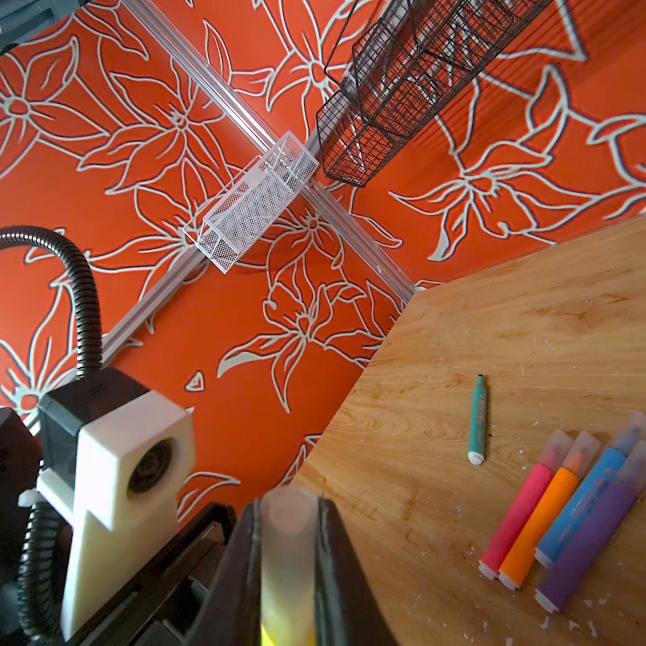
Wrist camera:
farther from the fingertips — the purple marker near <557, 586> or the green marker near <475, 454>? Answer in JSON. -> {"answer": "green marker"}
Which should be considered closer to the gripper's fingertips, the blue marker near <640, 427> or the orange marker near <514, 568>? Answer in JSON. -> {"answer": "orange marker"}
